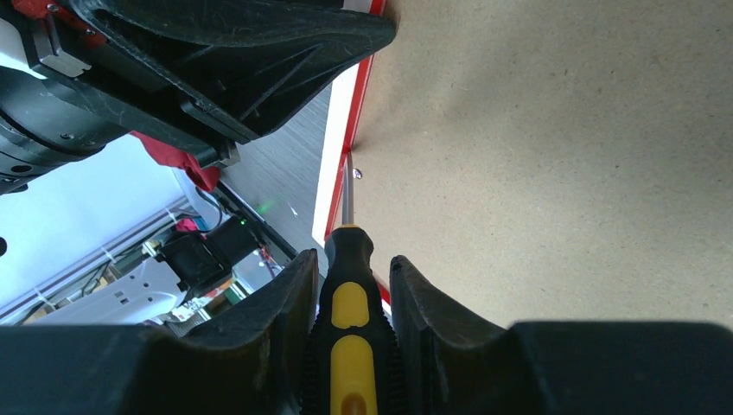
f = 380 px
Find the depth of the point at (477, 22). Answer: 14 centimeters
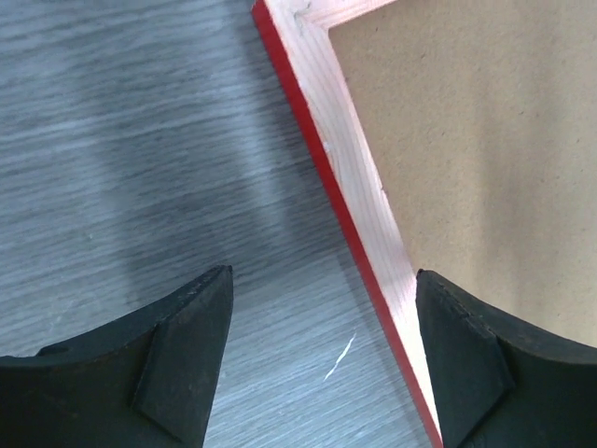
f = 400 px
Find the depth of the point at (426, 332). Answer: 13 centimeters
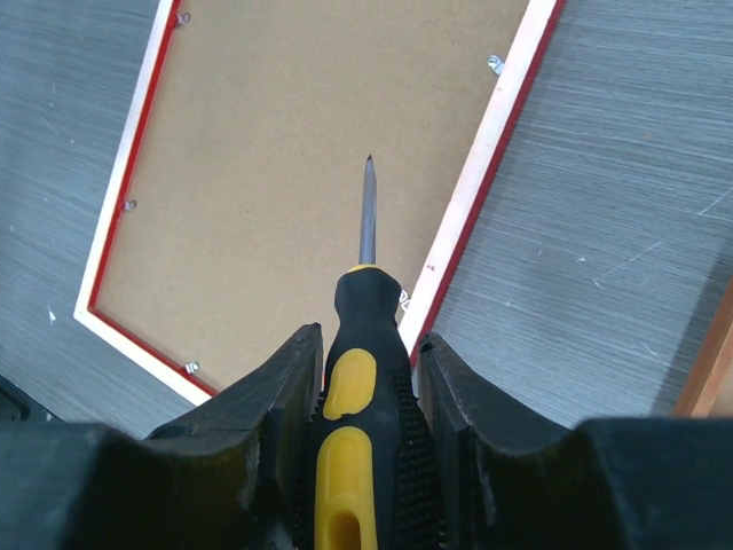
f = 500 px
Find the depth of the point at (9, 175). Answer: 57 centimeters
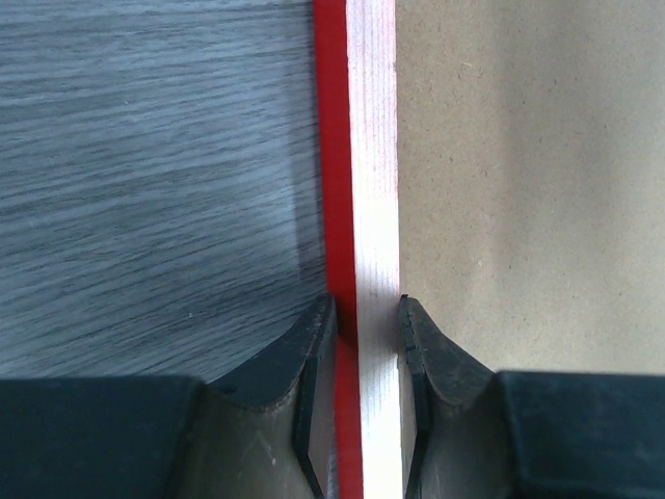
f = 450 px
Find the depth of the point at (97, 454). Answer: 3 centimeters
